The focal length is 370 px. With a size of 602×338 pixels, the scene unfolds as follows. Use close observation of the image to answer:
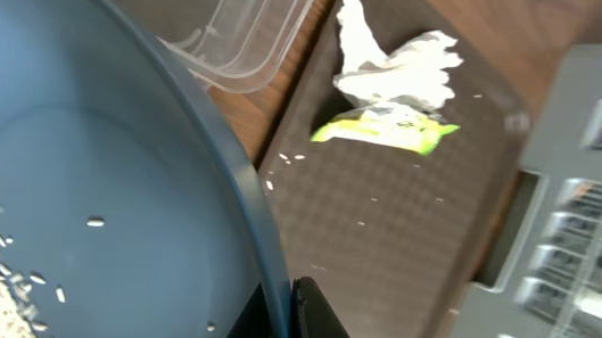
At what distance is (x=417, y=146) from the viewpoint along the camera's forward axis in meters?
0.344

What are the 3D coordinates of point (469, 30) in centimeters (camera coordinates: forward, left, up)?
(37.4, -16.8, 13.9)

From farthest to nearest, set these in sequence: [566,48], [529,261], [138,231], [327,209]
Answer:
[566,48] > [529,261] > [327,209] > [138,231]

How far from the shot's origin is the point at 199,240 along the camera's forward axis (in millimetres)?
125

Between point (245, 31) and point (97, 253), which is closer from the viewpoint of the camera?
point (97, 253)

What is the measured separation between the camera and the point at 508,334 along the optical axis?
0.421 meters

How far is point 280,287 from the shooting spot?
0.074 m

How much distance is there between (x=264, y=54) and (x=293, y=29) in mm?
30

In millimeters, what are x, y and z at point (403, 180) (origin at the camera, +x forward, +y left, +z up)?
(370, -100, -11)

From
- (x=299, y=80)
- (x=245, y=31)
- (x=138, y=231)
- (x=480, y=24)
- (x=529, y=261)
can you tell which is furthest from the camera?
(x=529, y=261)

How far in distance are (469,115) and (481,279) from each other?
0.209 meters

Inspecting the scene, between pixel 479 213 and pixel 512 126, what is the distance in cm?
10.9

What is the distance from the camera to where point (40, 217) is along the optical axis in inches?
5.49

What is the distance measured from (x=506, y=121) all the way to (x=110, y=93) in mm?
440

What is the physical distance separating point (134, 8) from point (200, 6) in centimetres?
4.2

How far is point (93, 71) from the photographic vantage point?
11.2 centimetres

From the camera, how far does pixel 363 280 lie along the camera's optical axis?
0.372m

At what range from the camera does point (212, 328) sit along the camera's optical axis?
130 mm

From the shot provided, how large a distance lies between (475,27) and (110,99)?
37.3cm

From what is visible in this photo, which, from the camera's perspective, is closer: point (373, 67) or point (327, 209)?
point (373, 67)

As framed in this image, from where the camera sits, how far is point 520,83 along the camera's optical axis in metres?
0.437

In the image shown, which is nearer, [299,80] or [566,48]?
[299,80]

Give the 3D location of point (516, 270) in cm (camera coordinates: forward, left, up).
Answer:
(43.6, -24.6, -11.6)
